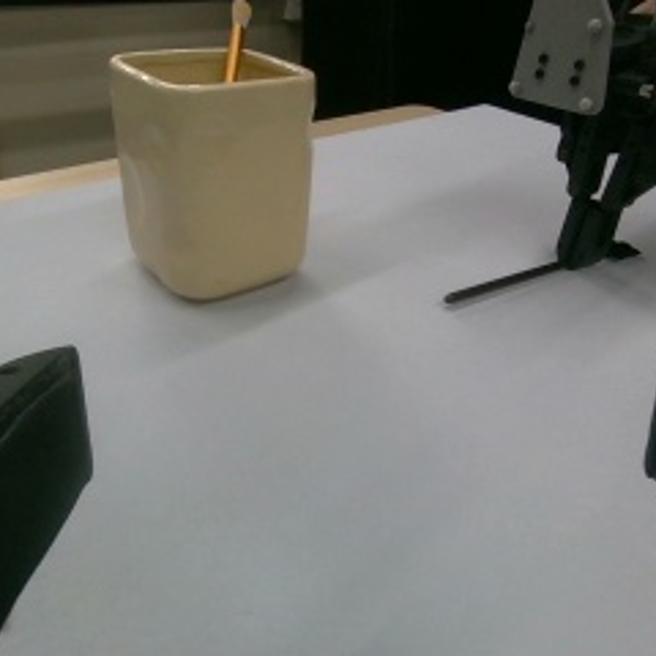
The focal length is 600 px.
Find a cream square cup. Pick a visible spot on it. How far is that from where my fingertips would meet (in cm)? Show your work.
Where the fingertips would meet: pixel (360, 367), depth ≈ 11.4 cm
Cream square cup: pixel (214, 146), depth ≈ 26.3 cm
Ahead = object depth - fingertip depth = 26.3 - 11.4 = 14.9 cm
Right of the fingertips ≈ -5.2 cm
Down from the fingertips ≈ -8.8 cm
Total distance = √(ahead² + right² + down²) = √(14.9² + (-5.2)² + (-8.8)²) = 18.1 cm
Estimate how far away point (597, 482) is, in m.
0.23
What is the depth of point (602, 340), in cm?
30.6
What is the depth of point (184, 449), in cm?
22.9
